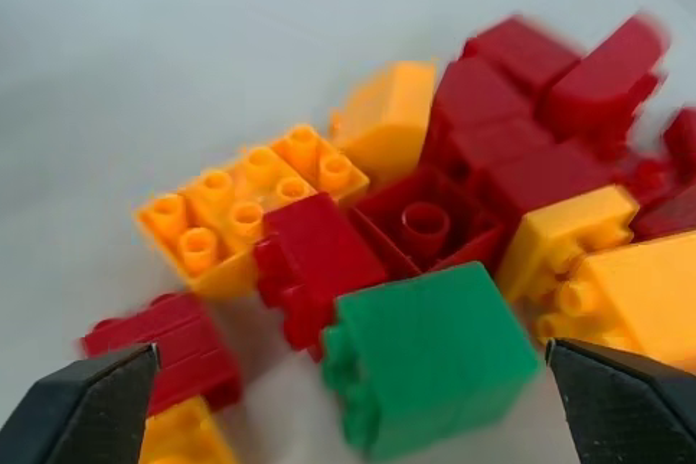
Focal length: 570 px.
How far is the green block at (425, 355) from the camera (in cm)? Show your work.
Actual size ~ 4.6 cm
Opposite edges: (333, 390), (517, 322)
Apparent size = sqrt((517 - 333)**2 + (390 - 322)**2) = 196 px
Distance = focal length * actual size / apparent size = 570 * 4.6 / 196 = 13.4 cm
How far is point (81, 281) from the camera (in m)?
0.16
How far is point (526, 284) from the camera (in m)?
0.16
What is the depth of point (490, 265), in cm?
16.0
